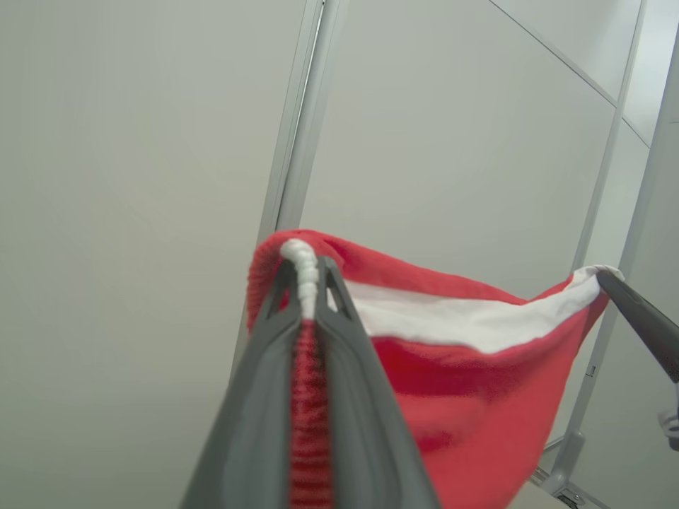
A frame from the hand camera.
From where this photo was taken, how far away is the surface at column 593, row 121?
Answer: 1.003 m.
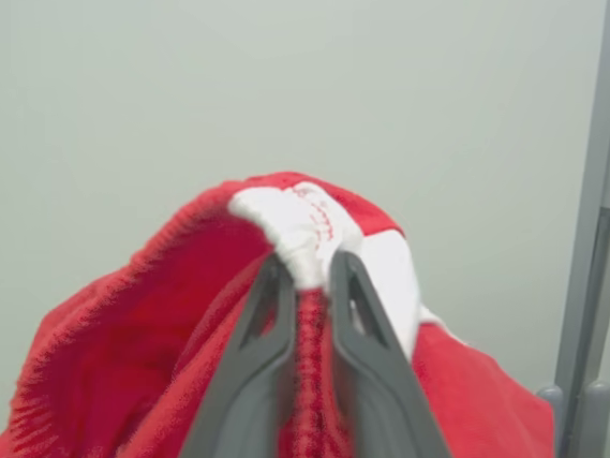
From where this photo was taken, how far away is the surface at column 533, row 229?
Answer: 0.619 m.
